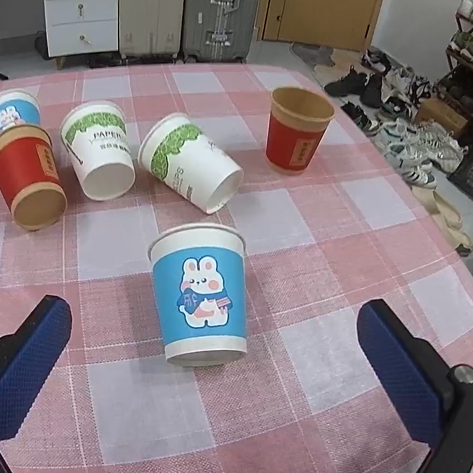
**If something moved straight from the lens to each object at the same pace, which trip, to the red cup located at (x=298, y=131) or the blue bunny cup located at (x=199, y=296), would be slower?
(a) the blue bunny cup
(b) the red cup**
b

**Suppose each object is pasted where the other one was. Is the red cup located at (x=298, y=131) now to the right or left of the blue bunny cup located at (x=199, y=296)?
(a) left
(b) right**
a

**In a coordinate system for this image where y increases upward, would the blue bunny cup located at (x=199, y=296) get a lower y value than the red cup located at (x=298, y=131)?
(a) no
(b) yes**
b

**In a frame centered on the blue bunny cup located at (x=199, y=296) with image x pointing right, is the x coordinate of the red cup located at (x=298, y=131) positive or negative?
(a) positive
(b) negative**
a

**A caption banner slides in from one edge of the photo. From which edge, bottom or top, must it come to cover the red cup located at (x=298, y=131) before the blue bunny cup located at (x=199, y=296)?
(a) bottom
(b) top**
b

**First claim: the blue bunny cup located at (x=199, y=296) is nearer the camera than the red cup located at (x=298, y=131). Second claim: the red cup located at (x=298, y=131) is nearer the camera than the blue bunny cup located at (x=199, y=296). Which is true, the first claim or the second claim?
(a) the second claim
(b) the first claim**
b

